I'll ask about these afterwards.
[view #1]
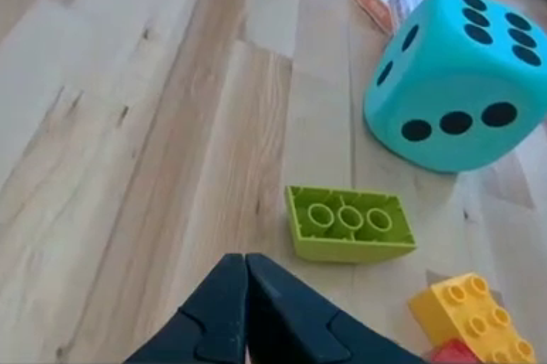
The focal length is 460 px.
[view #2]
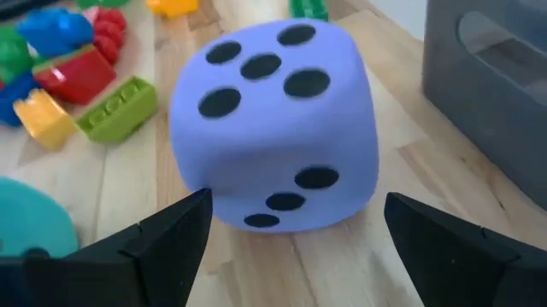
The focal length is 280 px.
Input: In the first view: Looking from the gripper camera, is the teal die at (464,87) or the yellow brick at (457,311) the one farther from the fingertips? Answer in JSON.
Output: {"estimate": "teal die"}
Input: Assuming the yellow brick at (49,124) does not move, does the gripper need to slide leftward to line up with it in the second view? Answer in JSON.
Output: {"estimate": true}
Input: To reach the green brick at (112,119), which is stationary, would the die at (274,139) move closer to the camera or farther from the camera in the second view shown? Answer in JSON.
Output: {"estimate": "farther"}
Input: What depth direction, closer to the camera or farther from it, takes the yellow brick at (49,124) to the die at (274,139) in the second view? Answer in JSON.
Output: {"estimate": "closer"}
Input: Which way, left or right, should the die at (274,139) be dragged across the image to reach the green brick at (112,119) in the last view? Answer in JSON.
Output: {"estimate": "left"}
